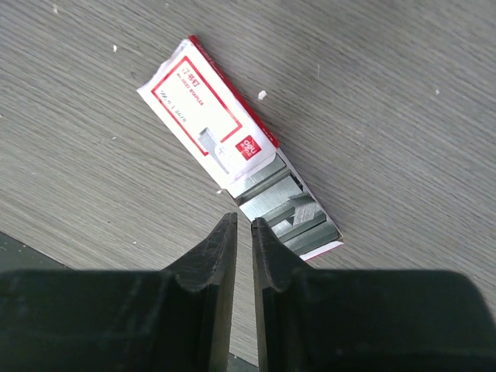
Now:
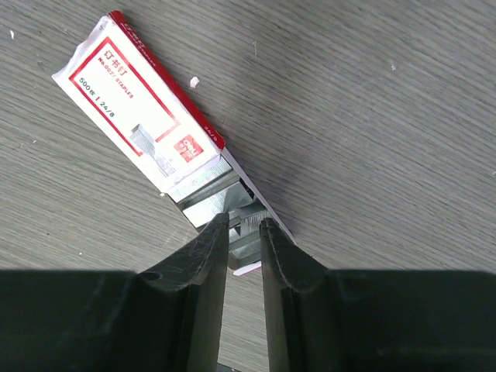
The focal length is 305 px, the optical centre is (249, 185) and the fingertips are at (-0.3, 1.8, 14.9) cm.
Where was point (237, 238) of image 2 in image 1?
[290, 229]
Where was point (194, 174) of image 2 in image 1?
[252, 171]
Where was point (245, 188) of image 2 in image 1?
[296, 183]
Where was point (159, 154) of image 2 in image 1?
[222, 153]
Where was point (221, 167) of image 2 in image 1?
[276, 163]
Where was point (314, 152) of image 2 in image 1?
[360, 161]
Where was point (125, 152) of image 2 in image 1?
[192, 152]
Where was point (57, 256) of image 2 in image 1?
[113, 244]
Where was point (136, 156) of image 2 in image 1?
[202, 155]
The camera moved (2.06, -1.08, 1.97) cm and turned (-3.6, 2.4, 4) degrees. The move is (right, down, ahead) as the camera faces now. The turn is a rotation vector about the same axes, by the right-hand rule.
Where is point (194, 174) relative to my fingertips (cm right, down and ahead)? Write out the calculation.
Same point in image 1: (252, 171)
Lens distortion: small
With the camera's turn undone = (252, 171) rotated by (3.6, -2.4, -4) degrees = (238, 152)
Parallax in x = 238 − 194 = 44 px
Pixels from centre = 238 − 249 = -11 px
Depth = (focal length × move right − pixels from centre × move ahead) ÷ parallax = (305 × 2.06 − (-11) × 1.97) ÷ 44 = (628.3 − (-21.67)) ÷ 44 = 649.97 ÷ 44 = 14.8 cm
Right of the camera = (x − centre x) × depth ÷ focal length = (194 − 249) × 14.8 ÷ 305 = -2.7 cm
Down from the camera = (y − centre y) × depth ÷ focal length = (174 − 185) × 14.8 ÷ 305 = -0.5 cm
Offset = (right, down, depth) − fingertips = (-2.7, -0.5, 14.8) − (-0.3, 1.8, 14.9) = (-2.4, -2.3, -0.1) cm
Between the fingers? no
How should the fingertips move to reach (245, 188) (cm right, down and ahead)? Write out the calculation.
Same point in image 1: (296, 183)
Lens distortion: small
With the camera's turn undone = (296, 183) rotated by (3.6, -2.4, -4) degrees = (282, 161)
Parallax in x = 282 − 245 = 37 px
Pixels from centre = 282 − 249 = 33 px
Depth = (focal length × move right − pixels from centre × move ahead) ÷ parallax = (305 × 2.06 − 33 × 1.97) ÷ 37 = (628.3 − 65.01) ÷ 37 = 563.29 ÷ 37 = 15.2 cm
Right of the camera = (x − centre x) × depth ÷ focal length = (245 − 249) × 15.2 ÷ 305 = -0.2 cm
Down from the camera = (y − centre y) × depth ÷ focal length = (188 − 185) × 15.2 ÷ 305 = 0.1 cm
Offset = (right, down, depth) − fingertips = (-0.2, 0.1, 15.2) − (-0.3, 1.8, 14.9) = (0.1, -1.7, 0.3) cm
Between the fingers? maybe
